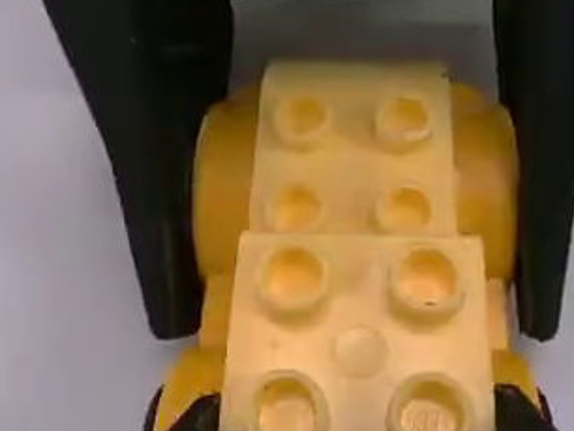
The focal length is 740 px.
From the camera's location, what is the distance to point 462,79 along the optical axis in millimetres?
170

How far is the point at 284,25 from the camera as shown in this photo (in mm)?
181

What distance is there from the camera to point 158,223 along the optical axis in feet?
0.40

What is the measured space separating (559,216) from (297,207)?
0.04 metres

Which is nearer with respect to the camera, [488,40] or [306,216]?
[306,216]

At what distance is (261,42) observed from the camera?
179 millimetres

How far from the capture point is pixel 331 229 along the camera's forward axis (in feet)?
0.36

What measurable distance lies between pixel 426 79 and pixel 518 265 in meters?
0.03

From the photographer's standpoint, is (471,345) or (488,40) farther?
(488,40)

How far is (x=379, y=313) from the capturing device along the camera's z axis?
3.59 inches

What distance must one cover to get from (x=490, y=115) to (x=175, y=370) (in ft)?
0.21

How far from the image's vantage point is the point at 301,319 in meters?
0.09

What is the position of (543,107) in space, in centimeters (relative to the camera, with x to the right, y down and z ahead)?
(3.9, -1.6, 10.7)

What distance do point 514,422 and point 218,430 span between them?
3.4 cm

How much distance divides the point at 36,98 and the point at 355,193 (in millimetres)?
99

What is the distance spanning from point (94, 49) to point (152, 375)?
6.4 centimetres

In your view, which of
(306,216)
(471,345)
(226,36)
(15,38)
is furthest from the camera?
(15,38)

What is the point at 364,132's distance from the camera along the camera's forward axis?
0.12m

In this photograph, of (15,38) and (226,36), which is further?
(15,38)

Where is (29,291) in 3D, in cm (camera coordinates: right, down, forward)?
(-5.2, 1.5, 15.6)

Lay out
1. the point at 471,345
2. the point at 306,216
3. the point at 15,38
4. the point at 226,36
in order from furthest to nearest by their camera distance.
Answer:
the point at 15,38
the point at 226,36
the point at 306,216
the point at 471,345

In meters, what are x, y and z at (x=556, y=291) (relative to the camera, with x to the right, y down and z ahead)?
(0.045, 0.013, 0.119)

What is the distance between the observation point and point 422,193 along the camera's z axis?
10.9cm
